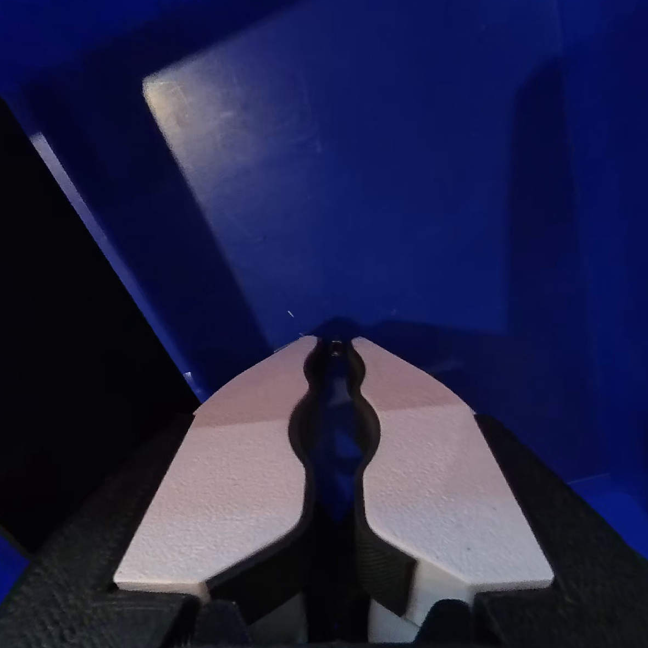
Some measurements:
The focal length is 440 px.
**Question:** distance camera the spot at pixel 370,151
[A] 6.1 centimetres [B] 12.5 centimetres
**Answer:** [B] 12.5 centimetres

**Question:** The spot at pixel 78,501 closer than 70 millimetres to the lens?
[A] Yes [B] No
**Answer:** [B] No

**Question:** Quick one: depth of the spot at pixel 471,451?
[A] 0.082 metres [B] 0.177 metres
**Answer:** [A] 0.082 metres

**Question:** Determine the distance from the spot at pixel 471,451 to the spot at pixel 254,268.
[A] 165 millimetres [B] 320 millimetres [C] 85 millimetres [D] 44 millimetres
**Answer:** [C] 85 millimetres

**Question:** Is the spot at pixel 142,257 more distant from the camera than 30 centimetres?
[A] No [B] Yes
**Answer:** [A] No

